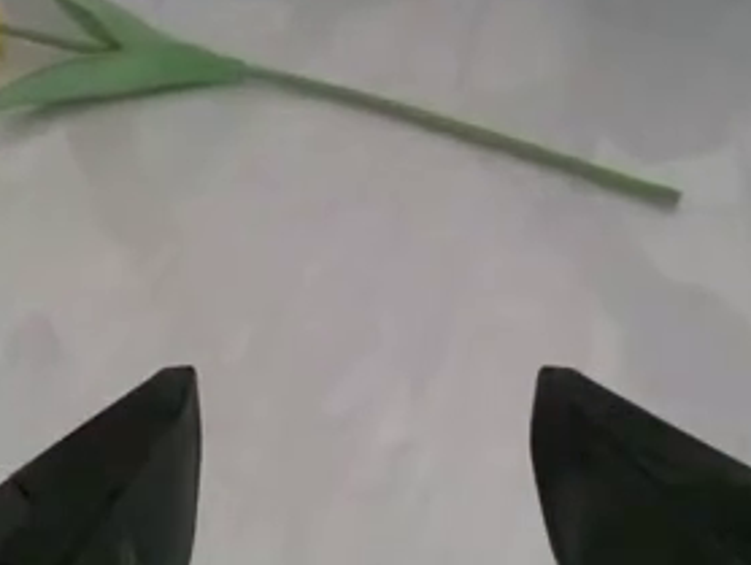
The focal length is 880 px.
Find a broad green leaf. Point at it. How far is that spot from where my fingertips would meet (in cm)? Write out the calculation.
Where the fingertips would meet: pixel (374, 414), depth ≈ 10.9 cm
Broad green leaf: pixel (155, 68), depth ≈ 35.6 cm
Ahead = object depth - fingertip depth = 35.6 - 10.9 = 24.7 cm
Right of the fingertips ≈ -6.5 cm
Down from the fingertips ≈ -9.8 cm
Straight-line distance = √(ahead² + right² + down²) = √(24.7² + (-6.5)² + (-9.8)²) = 27.4 cm
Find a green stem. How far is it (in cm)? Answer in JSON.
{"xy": [660, 193], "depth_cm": 27.2}
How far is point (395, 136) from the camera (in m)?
0.313
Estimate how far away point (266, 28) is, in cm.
37.3
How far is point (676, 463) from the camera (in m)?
0.078
